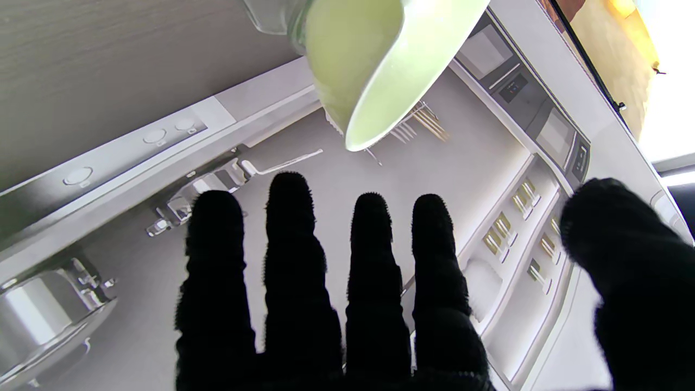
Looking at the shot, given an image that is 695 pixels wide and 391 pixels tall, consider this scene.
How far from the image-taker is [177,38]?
0.31 meters

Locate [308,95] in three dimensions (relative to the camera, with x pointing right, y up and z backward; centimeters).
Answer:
(-8.3, 17.6, -53.7)

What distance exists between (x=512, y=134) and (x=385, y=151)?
0.40 metres

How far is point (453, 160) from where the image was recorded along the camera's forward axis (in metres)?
0.63

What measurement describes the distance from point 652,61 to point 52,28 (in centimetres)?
385.1

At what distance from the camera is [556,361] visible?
0.59 m

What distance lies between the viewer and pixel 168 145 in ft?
1.40

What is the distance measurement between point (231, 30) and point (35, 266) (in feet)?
1.17

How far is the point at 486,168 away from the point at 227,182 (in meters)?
0.54

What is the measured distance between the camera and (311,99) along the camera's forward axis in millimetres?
537

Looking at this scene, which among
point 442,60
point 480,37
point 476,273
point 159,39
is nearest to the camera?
point 442,60

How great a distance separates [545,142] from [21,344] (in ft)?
3.47

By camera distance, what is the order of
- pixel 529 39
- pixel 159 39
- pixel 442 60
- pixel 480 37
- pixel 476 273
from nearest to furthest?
pixel 442 60, pixel 159 39, pixel 476 273, pixel 480 37, pixel 529 39

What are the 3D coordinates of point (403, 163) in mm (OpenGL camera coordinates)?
(93, 56, -570)

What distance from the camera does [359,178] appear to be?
1.709 feet

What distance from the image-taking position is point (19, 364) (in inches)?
12.14

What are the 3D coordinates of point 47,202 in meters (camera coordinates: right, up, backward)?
(-0.378, -0.013, -0.359)

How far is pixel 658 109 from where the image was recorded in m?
2.43

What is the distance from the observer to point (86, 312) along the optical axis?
340mm

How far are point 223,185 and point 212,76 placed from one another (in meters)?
0.16

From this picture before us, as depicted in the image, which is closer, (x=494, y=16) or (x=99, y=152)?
(x=99, y=152)

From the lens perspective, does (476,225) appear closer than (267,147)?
No

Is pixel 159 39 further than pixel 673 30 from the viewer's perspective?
No
